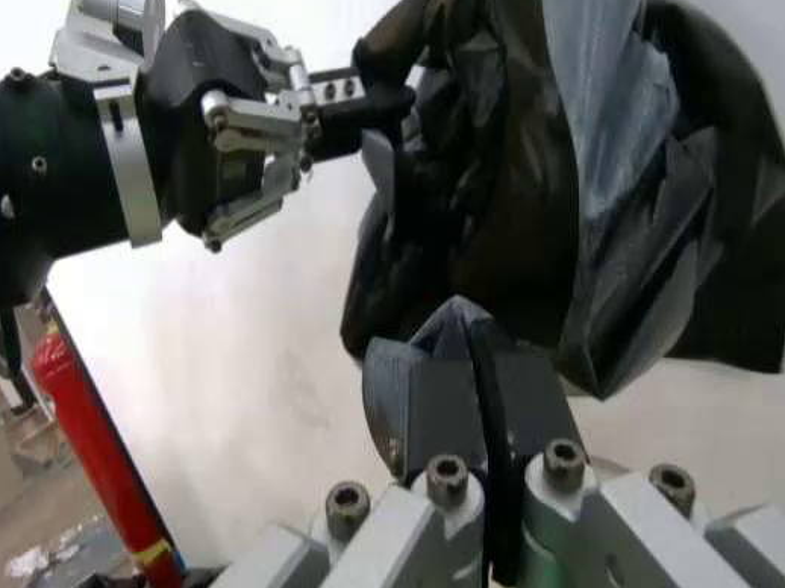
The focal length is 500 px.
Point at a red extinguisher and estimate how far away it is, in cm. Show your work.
Pixel: (61, 375)
Opposite edges: (87, 473), (126, 453)
Size in the image = √((126 - 87)² + (473 - 453)²) = 44 px
True size ≈ 7.7 cm
Distance = focal length · true size / size in the image = 500 · 7.7 / 44 = 87.5 cm
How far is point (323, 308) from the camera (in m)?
0.55
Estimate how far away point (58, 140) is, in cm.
17.7
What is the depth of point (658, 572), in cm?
6.6
